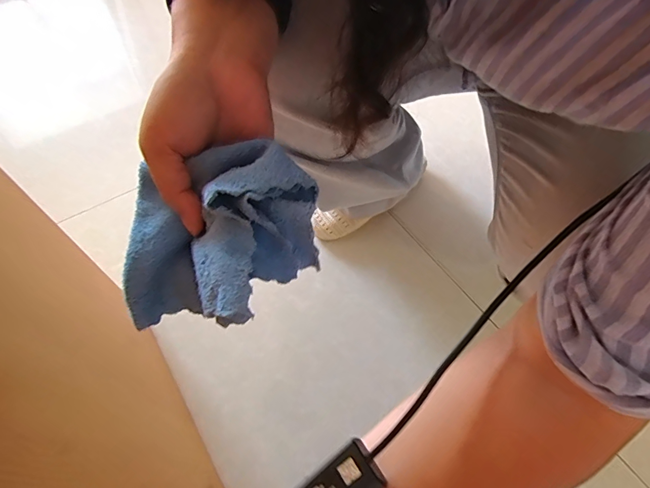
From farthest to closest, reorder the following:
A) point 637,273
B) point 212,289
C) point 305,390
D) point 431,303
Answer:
point 431,303 > point 305,390 > point 212,289 > point 637,273

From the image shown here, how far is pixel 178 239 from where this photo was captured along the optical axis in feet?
0.840

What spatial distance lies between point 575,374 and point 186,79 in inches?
10.31

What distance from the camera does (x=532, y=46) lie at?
0.673 feet

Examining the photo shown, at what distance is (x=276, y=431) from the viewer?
491 millimetres

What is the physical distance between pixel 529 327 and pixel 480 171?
51.2 centimetres

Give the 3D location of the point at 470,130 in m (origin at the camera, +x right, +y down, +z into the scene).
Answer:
(0.259, -0.203, 0.716)

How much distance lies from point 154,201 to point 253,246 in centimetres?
8.2

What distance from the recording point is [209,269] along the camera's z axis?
229 mm

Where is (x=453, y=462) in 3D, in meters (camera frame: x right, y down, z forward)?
(0.077, 0.131, 0.240)

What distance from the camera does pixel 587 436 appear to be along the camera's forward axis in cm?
22.2

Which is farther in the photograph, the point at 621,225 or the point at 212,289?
the point at 212,289

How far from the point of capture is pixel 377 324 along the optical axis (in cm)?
56.9

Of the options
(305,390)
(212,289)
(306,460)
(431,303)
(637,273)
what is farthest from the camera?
(431,303)

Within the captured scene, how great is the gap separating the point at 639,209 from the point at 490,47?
120 mm

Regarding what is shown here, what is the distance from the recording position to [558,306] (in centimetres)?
20.5

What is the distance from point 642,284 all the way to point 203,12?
0.869ft

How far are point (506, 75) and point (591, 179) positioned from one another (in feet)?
0.387

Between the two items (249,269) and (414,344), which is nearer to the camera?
(249,269)

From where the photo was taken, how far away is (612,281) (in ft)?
0.609

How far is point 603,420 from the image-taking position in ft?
0.725

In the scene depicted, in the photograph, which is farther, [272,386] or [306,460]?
[272,386]

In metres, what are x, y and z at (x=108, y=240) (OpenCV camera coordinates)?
(-0.334, -0.006, 0.616)
